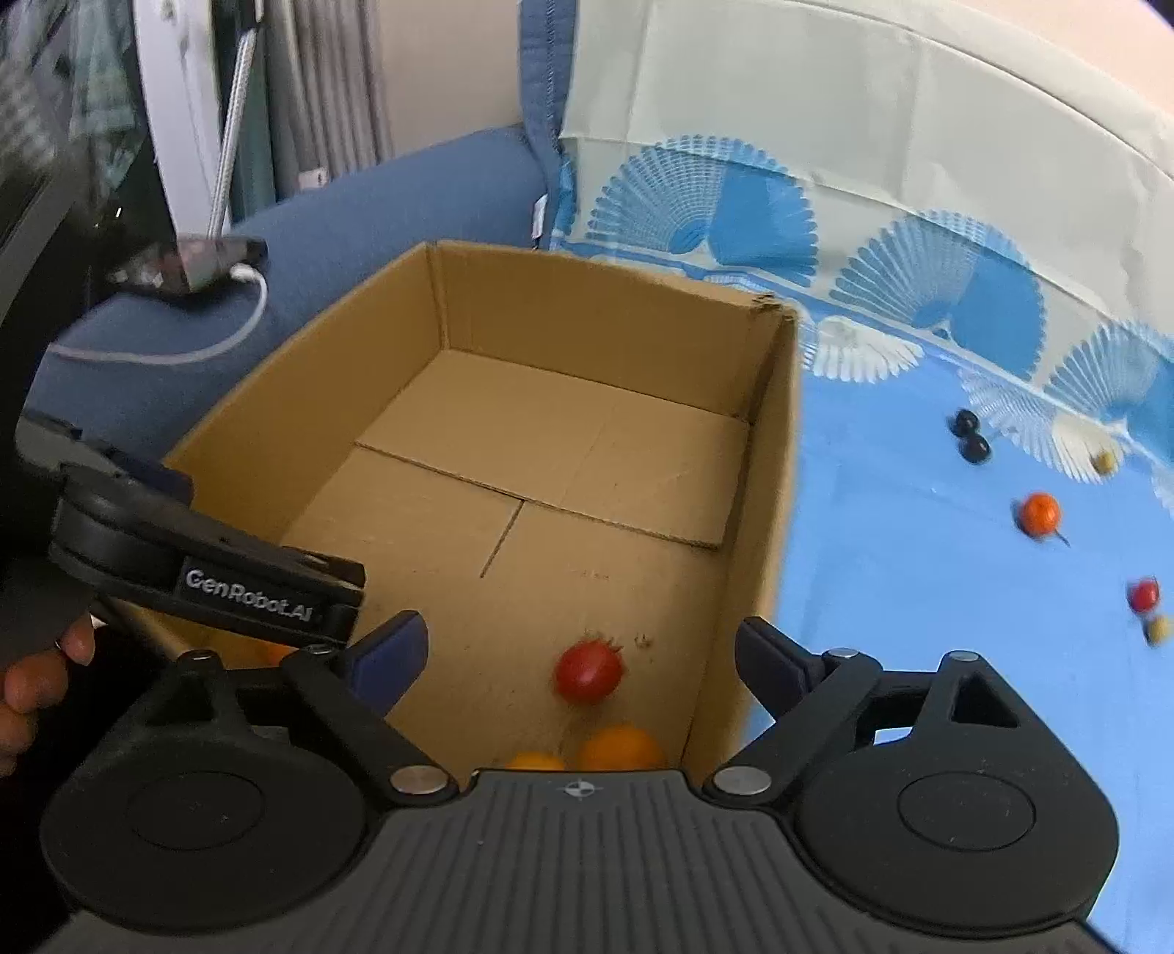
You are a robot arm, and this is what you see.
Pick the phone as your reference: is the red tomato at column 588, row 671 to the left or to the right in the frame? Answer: right
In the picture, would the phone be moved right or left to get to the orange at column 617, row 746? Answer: right
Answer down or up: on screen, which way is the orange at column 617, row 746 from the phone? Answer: down
